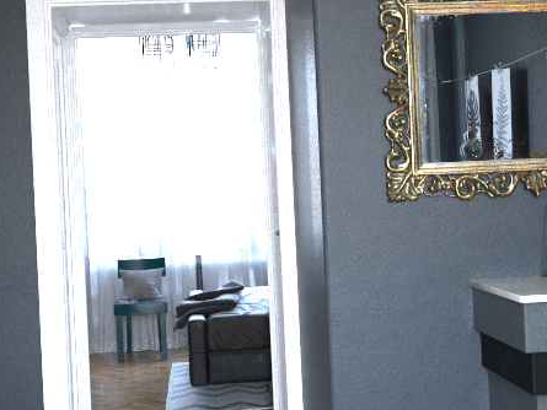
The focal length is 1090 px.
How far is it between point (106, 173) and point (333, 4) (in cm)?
585

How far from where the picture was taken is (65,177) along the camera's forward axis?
5670 mm

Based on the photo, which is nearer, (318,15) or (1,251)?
(318,15)

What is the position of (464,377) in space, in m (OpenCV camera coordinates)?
(0.67, 0.60, 3.81)

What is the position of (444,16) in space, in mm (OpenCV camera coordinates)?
(595, -657, 3776)

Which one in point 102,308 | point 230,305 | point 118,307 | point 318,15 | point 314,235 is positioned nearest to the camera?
point 318,15

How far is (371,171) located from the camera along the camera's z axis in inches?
149

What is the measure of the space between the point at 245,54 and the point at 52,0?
4674 mm

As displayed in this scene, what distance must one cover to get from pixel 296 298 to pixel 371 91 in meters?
1.38

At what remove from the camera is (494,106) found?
3792 millimetres

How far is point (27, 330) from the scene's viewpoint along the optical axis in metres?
4.83

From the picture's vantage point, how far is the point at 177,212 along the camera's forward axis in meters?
9.38

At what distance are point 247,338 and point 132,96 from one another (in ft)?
11.0

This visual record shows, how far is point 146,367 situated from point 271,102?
3.34m

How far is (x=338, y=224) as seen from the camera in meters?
3.78

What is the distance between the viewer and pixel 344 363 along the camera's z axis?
149 inches

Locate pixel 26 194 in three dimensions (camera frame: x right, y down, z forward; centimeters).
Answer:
(-109, -5, 482)

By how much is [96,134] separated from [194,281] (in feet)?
4.99

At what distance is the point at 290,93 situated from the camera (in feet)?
15.6

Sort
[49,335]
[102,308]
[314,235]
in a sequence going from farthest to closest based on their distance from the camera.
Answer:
[102,308]
[49,335]
[314,235]

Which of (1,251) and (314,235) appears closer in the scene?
(314,235)

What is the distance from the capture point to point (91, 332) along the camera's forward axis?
9357mm

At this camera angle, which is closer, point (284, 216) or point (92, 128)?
point (284, 216)
